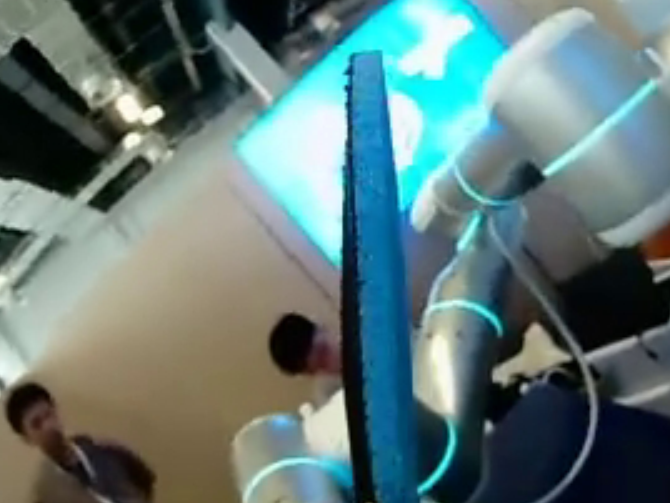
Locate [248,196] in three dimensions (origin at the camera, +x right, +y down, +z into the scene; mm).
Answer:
(-392, -250, 2366)

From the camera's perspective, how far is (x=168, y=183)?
666.7 cm

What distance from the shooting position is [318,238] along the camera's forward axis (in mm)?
2063

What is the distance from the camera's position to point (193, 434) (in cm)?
241.5

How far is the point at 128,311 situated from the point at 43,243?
488.0cm

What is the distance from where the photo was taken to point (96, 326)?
7.890ft

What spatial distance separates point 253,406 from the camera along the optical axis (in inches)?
95.13

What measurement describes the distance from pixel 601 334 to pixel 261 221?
150.5 cm

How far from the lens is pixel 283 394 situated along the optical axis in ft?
7.91

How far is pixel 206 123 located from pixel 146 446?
513.9cm

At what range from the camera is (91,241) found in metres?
6.48

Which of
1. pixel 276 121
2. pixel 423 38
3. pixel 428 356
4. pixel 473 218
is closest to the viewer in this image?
pixel 428 356

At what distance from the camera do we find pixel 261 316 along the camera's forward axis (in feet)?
7.87

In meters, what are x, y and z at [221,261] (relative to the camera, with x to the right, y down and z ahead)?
(-0.522, 0.040, 2.385)

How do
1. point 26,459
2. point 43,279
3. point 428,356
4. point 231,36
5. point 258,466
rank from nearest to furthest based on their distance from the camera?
1. point 258,466
2. point 428,356
3. point 26,459
4. point 231,36
5. point 43,279

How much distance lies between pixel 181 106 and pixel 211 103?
1.335 feet

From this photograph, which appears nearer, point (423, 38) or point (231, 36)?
point (423, 38)

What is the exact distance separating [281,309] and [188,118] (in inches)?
199.17

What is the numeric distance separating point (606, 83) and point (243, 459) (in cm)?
47.2

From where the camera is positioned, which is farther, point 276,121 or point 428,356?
point 276,121

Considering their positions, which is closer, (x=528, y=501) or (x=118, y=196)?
(x=528, y=501)

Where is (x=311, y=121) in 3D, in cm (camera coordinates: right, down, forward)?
(-9.6, -48.5, 193.9)

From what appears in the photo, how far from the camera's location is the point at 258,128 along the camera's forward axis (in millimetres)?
1971
